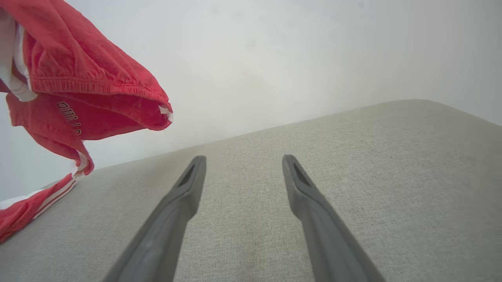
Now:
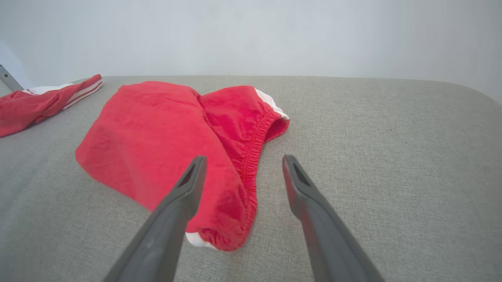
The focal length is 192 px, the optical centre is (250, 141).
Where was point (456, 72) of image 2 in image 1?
[399, 91]
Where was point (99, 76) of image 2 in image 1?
[71, 175]
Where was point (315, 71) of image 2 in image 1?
[284, 121]
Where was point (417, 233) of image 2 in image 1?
[448, 240]
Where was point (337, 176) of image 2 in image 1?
[346, 208]
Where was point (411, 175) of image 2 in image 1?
[412, 185]
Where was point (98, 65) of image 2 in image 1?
[69, 166]
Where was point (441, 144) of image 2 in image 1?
[421, 149]
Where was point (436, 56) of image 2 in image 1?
[378, 84]
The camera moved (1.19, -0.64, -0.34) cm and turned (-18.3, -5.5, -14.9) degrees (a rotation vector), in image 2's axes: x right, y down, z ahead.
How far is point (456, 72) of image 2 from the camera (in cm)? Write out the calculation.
In image 1: (399, 91)
Lens distortion: too large to triangulate
Depth: about 43.3 cm
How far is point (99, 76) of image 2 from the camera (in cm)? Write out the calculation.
In image 1: (71, 175)
Lens distortion: too large to triangulate
Depth: about 43.3 cm
